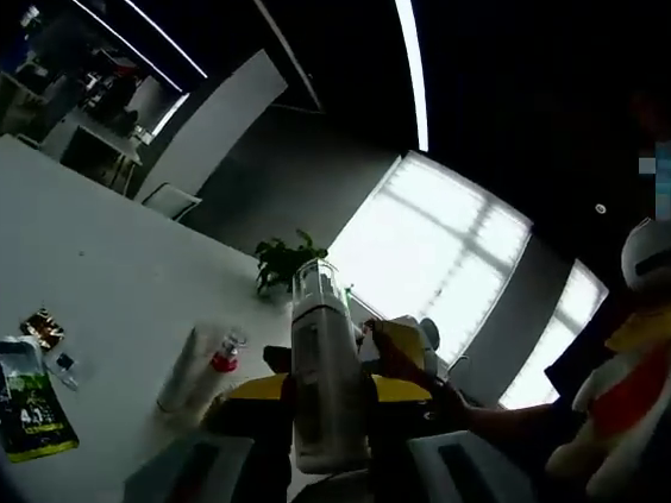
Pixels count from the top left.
how far away is the spot at (268, 95) from the camera in this shot Answer: Maybe 2.74m.
What depth would a depth sensor at the camera report for the spot at (125, 208)? Answer: I'd estimate 0.71m.
distance camera the white bottle near (323, 371) Answer: About 0.10m from the camera.
Quick check: how far is the white bottle near (323, 371) from the spot at (268, 95)? Answer: Estimated: 3.48m.
Let me know the depth of the spot at (276, 276). Answer: 1.05m.
Can you tell me whether the spot at (477, 310) or the spot at (357, 202) is closer to the camera? Answer: The spot at (477, 310), by the look of it.
If I'm looking through this camera, how far away is the spot at (413, 240)? Answer: 2.58m.
